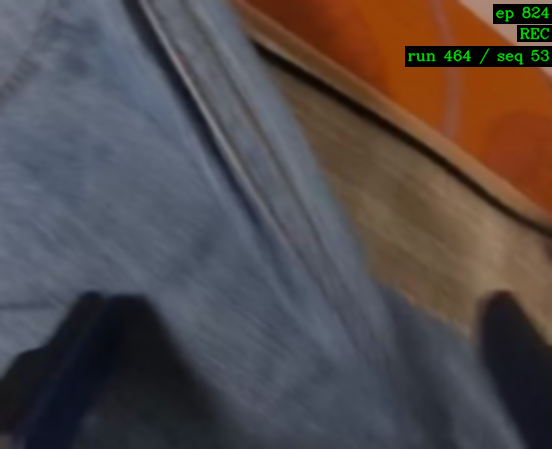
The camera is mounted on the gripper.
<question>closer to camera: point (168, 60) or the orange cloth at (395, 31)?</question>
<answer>point (168, 60)</answer>
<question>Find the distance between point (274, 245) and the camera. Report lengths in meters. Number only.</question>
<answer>0.130</answer>
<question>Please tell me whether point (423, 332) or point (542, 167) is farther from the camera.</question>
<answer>point (542, 167)</answer>
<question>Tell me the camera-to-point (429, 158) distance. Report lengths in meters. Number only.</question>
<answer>0.173</answer>
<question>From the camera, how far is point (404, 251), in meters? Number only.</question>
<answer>0.157</answer>
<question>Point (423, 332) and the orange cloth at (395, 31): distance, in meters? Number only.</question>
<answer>0.117</answer>
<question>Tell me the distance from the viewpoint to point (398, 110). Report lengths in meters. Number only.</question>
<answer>0.177</answer>
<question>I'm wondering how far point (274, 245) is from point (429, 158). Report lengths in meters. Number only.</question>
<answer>0.073</answer>
